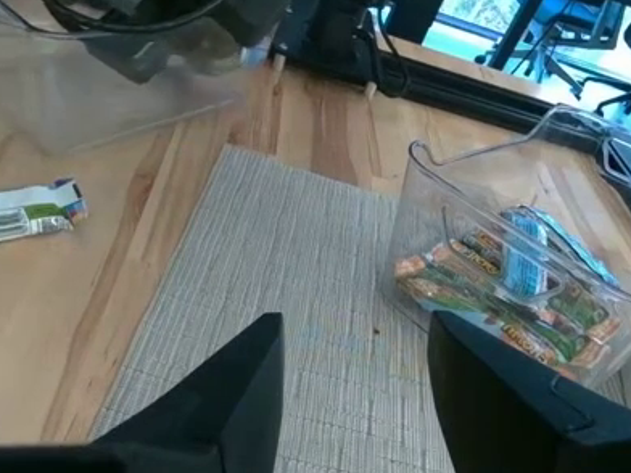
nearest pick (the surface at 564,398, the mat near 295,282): the surface at 564,398
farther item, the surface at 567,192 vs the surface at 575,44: the surface at 575,44
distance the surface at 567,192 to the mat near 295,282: 376 mm
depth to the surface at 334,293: 361 mm
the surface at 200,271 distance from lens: 339 mm
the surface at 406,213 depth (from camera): 332 mm
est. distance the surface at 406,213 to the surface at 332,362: 104 mm
